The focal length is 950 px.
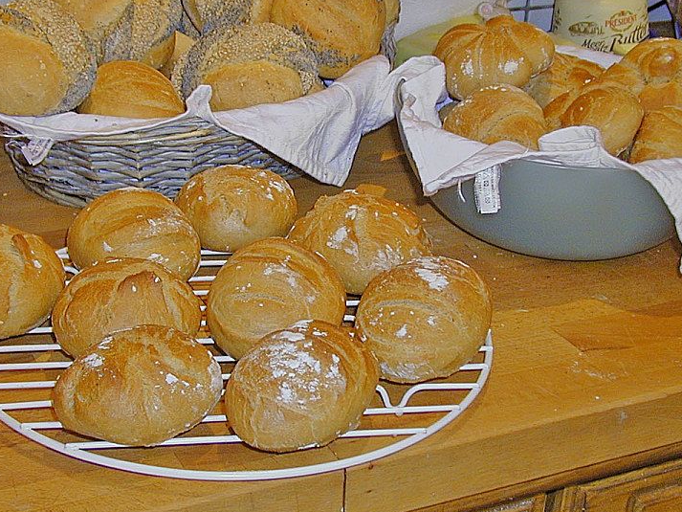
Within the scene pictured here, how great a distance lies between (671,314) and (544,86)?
0.31 metres

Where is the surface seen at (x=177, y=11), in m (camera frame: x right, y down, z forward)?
(-0.20, -0.29, 1.14)

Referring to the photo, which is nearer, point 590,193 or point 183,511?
point 183,511

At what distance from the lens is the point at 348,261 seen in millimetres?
874

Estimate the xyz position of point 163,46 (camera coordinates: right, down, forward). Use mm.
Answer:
(-213, -251, 1136)

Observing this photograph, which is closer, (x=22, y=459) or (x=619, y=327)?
(x=22, y=459)

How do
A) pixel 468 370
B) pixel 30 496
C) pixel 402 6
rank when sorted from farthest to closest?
pixel 402 6 → pixel 468 370 → pixel 30 496

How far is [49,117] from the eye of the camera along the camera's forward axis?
0.99 metres

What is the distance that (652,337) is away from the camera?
0.91 meters

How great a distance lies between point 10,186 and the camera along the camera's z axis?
3.74 feet

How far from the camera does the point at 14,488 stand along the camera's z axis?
681mm

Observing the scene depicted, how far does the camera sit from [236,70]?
3.43 ft

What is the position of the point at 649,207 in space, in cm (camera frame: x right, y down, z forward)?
(31, -5, 96)

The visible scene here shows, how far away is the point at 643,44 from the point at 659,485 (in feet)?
1.63

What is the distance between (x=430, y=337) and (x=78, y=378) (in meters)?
0.28

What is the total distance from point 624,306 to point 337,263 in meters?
0.30

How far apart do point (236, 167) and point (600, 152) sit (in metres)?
0.36

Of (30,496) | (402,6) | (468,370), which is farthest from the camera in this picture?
(402,6)

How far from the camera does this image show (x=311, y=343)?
713mm

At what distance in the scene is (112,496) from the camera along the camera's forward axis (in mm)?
682

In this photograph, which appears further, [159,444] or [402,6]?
[402,6]

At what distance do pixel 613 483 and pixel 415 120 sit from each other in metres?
0.41

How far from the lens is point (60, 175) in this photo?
1.04 m
